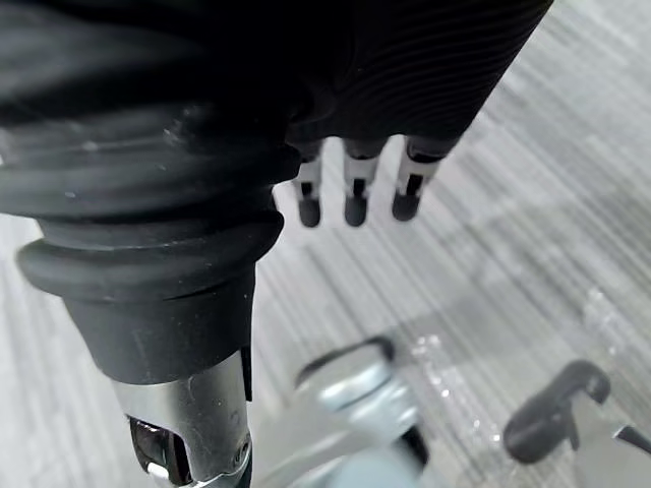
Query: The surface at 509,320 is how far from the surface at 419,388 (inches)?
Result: About 7.5 inches
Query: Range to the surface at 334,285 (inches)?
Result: About 23.0 inches
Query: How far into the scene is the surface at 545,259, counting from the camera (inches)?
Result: About 20.3 inches
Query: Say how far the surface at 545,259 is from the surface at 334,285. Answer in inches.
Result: About 14.2 inches
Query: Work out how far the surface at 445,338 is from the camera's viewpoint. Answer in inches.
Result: About 20.9 inches
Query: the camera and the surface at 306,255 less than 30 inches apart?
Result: Yes
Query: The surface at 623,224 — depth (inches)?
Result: About 19.6 inches
